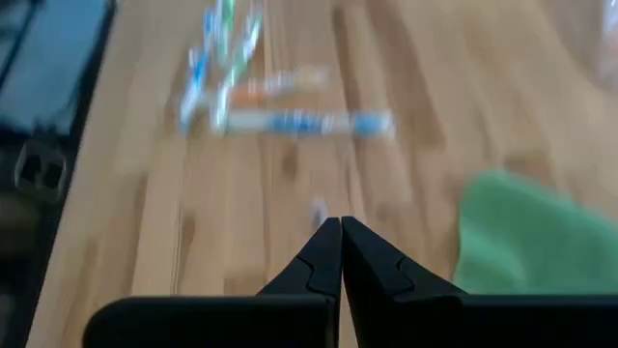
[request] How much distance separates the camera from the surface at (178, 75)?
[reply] 38.2 centimeters
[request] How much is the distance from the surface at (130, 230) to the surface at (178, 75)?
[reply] 19.4 centimeters
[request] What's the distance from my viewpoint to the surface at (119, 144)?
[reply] 35.0 centimeters
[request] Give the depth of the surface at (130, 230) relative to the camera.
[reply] 30.0 centimeters
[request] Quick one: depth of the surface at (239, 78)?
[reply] 36.1 centimeters
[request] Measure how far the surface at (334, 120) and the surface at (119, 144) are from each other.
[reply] 24.4 centimeters
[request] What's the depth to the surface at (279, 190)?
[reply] 29.5 centimeters
